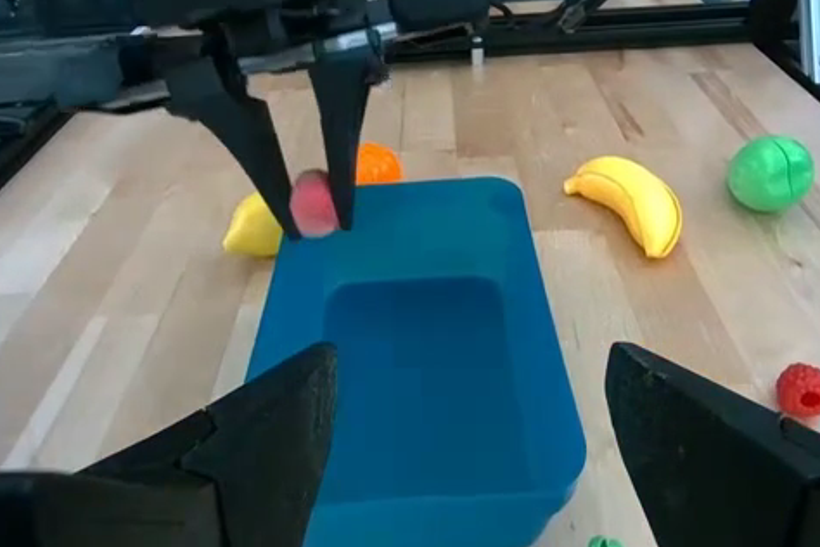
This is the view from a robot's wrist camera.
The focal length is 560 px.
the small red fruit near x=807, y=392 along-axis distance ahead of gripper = 12.7 centimeters
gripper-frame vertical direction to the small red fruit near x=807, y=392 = down
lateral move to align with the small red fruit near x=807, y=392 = 16.6 centimeters right
